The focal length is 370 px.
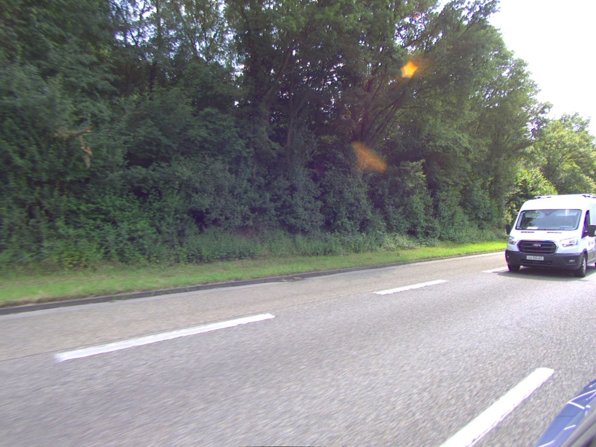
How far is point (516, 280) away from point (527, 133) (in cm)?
2981

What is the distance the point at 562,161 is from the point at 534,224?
4198 cm

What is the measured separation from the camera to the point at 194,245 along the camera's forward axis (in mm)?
11582

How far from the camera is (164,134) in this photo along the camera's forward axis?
1283 cm

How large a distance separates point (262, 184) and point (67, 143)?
284 inches

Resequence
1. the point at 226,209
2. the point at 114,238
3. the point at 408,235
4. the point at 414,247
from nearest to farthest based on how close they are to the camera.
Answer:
1. the point at 114,238
2. the point at 226,209
3. the point at 414,247
4. the point at 408,235

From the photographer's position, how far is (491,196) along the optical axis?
102 feet

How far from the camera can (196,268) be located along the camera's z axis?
1037cm

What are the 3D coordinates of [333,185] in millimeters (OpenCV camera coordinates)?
(1777, -1833, 18616)

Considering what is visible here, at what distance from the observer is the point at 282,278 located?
10218 mm

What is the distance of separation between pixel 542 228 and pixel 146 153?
12747 millimetres

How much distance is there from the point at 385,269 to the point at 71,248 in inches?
364

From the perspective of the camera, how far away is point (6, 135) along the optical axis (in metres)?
8.55

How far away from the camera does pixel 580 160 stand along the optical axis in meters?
47.2

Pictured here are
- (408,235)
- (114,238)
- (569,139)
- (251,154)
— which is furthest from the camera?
(569,139)

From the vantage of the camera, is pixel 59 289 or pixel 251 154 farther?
pixel 251 154

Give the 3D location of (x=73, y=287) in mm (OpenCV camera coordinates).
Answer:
(-4516, 1227, 7261)

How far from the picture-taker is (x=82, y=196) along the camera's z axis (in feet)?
33.1

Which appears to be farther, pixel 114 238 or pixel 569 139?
pixel 569 139

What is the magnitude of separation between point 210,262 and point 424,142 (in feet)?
68.1

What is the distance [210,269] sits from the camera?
34.3 feet

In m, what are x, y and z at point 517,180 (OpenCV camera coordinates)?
(22.18, -4.24, 38.37)

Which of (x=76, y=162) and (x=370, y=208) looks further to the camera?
(x=370, y=208)
